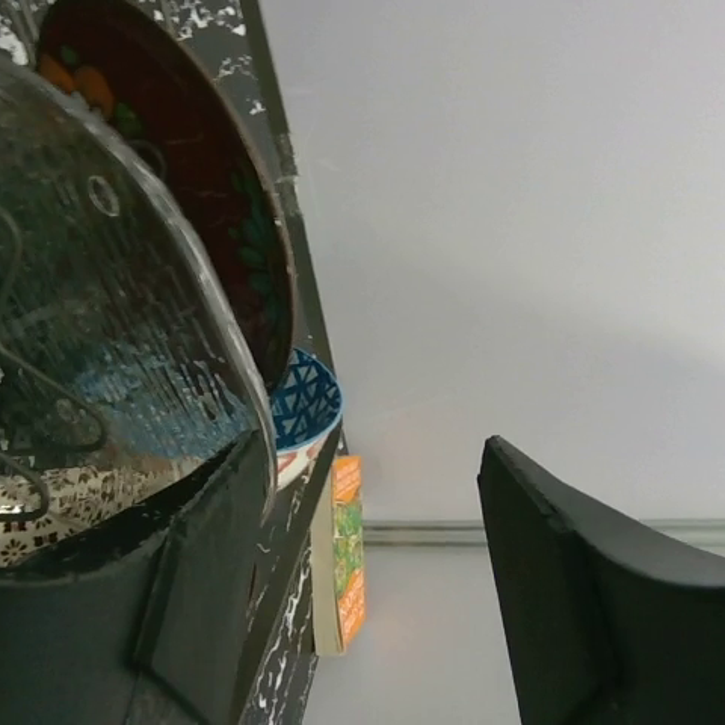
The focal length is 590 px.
The gripper needs to line up with the bowl at column 307, row 401; what side-to-side move does that take? Answer in a sentence.
The horizontal offset in the image from the tool tip to the bowl at column 307, row 401 is 30 mm to the left.
What about the red floral plate at column 106, row 53, within 100 mm of the jaw tips? Reply YES or NO.
NO
